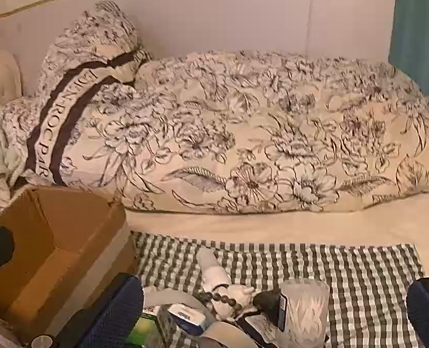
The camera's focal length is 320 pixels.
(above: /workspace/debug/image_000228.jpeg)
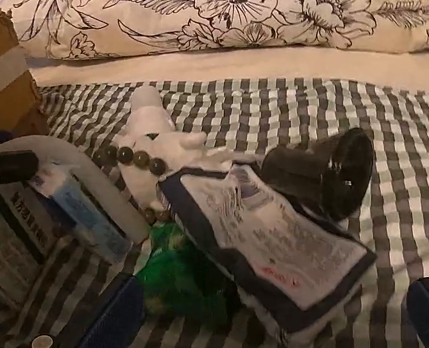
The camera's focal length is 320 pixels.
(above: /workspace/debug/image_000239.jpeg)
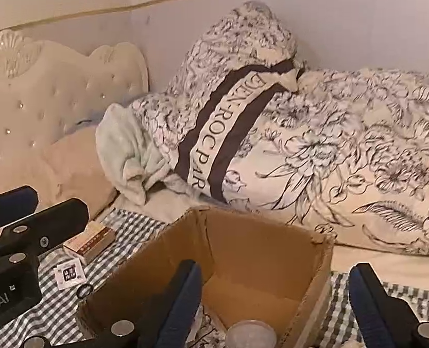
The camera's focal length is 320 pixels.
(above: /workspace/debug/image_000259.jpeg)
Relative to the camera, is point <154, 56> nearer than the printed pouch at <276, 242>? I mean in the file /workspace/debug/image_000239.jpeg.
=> No.
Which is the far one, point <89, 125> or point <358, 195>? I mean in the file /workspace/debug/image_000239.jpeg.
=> point <89, 125>
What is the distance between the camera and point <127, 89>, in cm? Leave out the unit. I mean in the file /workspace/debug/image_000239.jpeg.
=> 36.9
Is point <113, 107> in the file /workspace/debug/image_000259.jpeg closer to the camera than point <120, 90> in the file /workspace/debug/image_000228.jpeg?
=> No.
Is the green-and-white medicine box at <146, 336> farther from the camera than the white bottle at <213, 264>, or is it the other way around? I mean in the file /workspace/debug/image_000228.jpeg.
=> white bottle
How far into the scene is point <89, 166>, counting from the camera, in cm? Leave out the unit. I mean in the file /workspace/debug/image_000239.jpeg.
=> 19.9
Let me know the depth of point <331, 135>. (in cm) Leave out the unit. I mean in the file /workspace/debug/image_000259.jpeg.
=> 59.5
